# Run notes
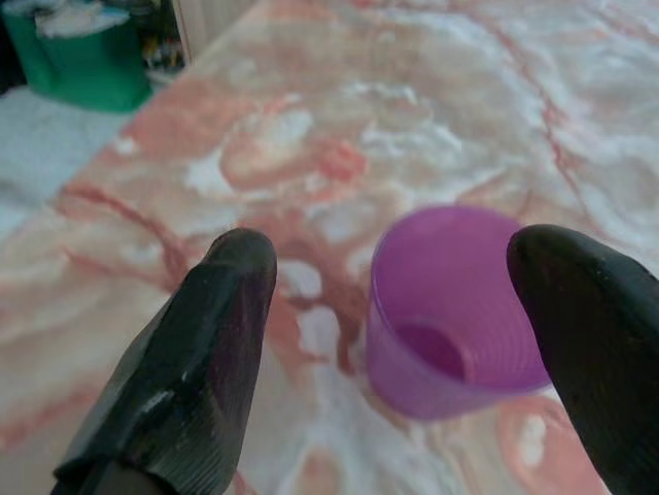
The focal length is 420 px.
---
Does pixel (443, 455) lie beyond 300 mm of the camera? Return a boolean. false
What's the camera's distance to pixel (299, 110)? The depth is 332 mm.
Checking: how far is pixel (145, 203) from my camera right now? It's 261 mm away.
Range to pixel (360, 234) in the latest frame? It's about 258 mm away.
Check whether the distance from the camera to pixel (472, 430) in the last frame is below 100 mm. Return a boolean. false
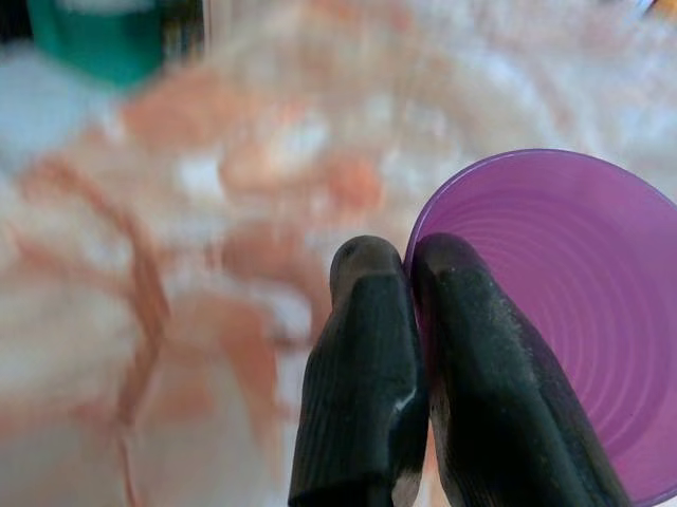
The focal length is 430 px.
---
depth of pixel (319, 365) About 62 mm from the camera.
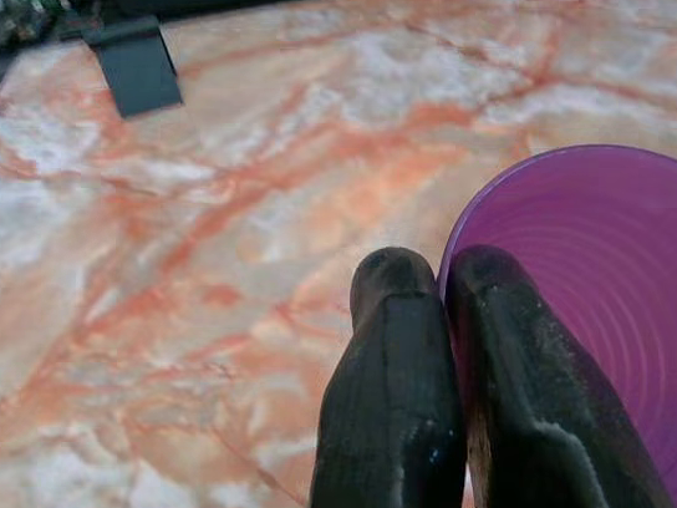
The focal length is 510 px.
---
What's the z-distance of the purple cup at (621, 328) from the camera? It's roughly 129 mm from the lens.
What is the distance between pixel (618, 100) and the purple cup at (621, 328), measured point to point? Estimated: 410 mm.
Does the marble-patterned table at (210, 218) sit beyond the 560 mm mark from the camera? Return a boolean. false
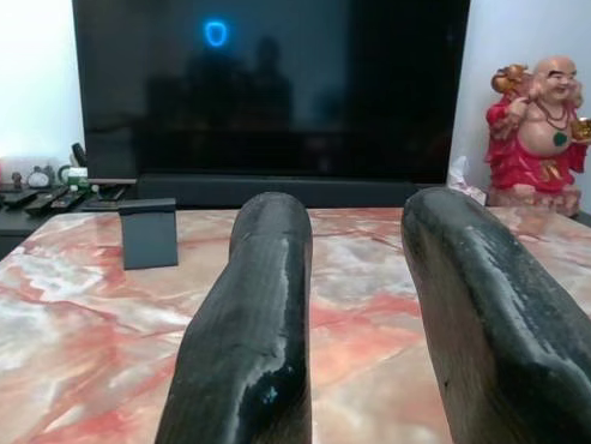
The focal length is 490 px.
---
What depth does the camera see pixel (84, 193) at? It's about 1405 mm away.
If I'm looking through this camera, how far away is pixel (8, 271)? 570 mm or so.
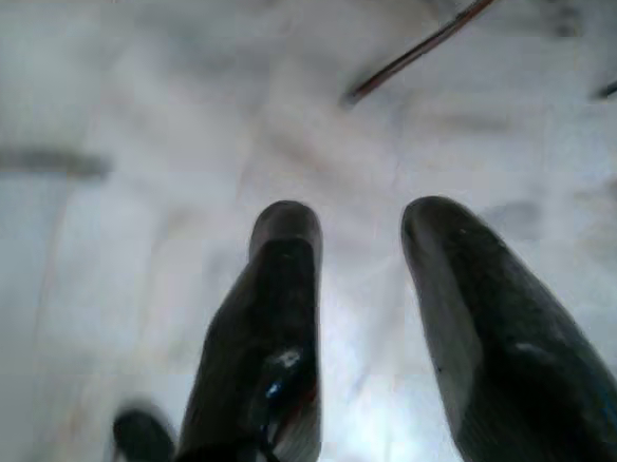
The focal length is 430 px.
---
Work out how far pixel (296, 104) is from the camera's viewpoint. I'd estimate 826 mm.
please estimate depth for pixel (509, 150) Roughly 911 mm.
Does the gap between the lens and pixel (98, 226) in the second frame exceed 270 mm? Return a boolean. false
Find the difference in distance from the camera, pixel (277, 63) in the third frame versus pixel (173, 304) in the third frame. 240 mm farther.
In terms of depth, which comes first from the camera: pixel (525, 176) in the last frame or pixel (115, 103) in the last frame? Should be pixel (115, 103) in the last frame.
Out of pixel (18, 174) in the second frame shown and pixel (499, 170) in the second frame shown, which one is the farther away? Pixel (18, 174) in the second frame shown is further.
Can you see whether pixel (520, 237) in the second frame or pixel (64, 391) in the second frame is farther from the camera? Pixel (64, 391) in the second frame lies farther out.
